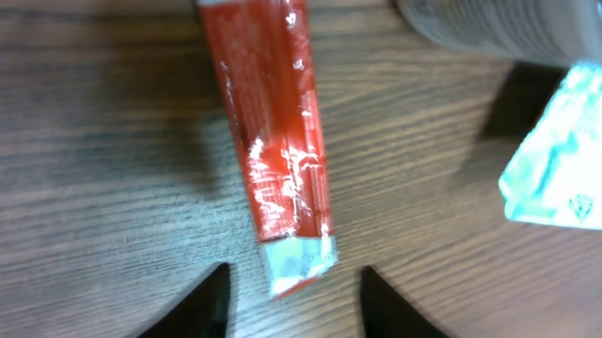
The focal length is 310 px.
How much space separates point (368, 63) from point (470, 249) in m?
0.135

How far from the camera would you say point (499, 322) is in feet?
0.771

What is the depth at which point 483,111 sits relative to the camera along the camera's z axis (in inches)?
5.26

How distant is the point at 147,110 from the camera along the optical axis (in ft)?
0.304

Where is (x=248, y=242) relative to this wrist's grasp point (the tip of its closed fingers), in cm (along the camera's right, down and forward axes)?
(-2.0, -0.4, 3.2)

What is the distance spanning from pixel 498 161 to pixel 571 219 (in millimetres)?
42

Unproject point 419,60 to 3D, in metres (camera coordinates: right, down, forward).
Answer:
(0.045, -0.040, 0.113)

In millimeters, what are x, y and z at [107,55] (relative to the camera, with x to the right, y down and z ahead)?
(-52, -31, 83)

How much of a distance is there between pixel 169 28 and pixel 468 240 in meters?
0.180

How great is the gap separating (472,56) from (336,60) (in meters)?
0.059

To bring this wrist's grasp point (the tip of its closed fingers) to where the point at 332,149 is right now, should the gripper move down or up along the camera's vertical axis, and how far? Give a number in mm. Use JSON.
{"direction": "up", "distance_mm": 42}

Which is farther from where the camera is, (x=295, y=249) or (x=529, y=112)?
(x=529, y=112)

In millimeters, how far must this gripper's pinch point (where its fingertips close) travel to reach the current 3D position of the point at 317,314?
81

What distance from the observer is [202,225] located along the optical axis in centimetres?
11.6

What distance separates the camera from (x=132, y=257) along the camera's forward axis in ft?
0.371

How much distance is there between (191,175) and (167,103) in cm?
2.6

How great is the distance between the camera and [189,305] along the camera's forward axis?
66 millimetres

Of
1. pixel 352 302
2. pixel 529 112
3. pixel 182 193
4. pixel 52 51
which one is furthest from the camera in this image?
pixel 352 302

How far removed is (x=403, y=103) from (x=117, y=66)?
3.88 inches

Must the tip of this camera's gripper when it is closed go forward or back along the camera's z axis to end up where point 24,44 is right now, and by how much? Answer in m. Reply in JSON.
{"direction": "back", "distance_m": 0.018}

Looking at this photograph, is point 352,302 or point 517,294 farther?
point 517,294

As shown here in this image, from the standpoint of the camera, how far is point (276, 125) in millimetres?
95

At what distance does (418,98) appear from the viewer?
120 millimetres

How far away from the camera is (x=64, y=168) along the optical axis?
0.092 m

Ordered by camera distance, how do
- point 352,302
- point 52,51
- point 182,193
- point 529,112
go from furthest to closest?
point 352,302 → point 529,112 → point 182,193 → point 52,51

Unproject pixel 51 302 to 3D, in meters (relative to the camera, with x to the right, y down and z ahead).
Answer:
(-0.091, 0.050, 0.111)

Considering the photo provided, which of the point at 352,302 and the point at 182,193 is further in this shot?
the point at 352,302
